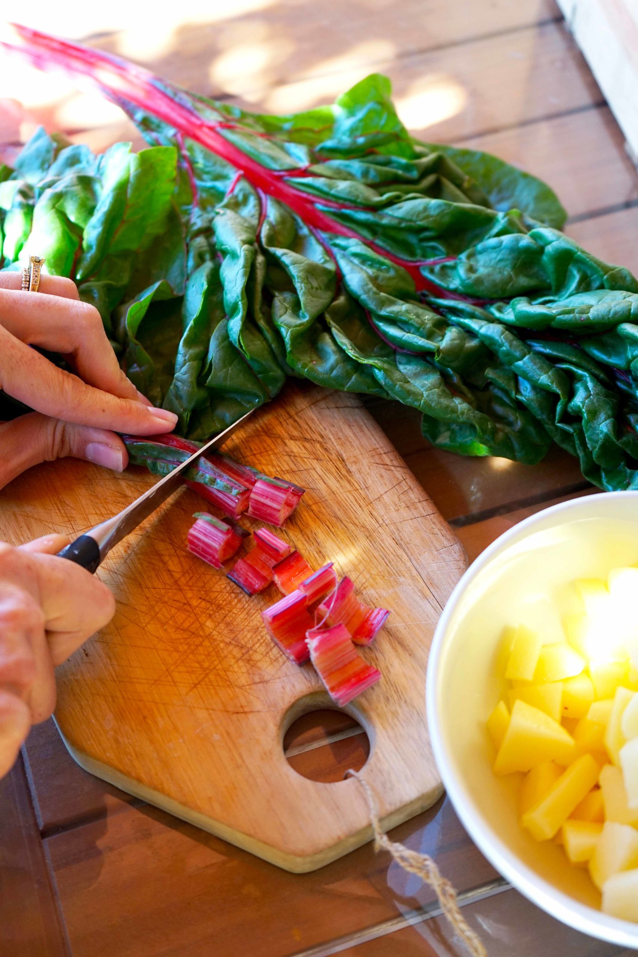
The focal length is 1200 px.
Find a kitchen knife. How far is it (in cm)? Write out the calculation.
Location: (136, 510)
Opposite edges: (74, 562), (252, 411)
Span in the image = sqrt((252 - 74)^2 + (562 - 411)^2) = 233 px
Real span ≈ 9.6 cm
Depth = focal length * real span / span in the image = 1200 * 9.6 / 233 = 49.4 cm
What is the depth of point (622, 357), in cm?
51.4
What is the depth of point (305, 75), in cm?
70.2
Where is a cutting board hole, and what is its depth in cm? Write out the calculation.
Location: (326, 744)
Opposite edges: (283, 747), (369, 744)
Span in the image = sqrt((369 - 283)^2 + (747 - 744)^2) = 86 px
Real span ≈ 3.4 cm
Depth = focal length * real span / span in the image = 1200 * 3.4 / 86 = 47.4 cm
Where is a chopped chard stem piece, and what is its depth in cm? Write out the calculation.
Location: (339, 664)
Opposite edges: (313, 629), (358, 694)
Span in the image = sqrt((358 - 313)^2 + (694 - 629)^2) = 79 px
Real span ≈ 3.1 cm
Depth = focal length * real span / span in the image = 1200 * 3.1 / 79 = 47.1 cm
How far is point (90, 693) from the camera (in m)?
0.477
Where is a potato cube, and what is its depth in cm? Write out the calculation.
Location: (561, 798)
Opposite edges: (531, 834), (594, 760)
Span in the image = sqrt((594 - 531)^2 + (834 - 760)^2) = 97 px
Real span ≈ 3.4 cm
Depth = focal length * real span / span in the image = 1200 * 3.4 / 97 = 42.1 cm
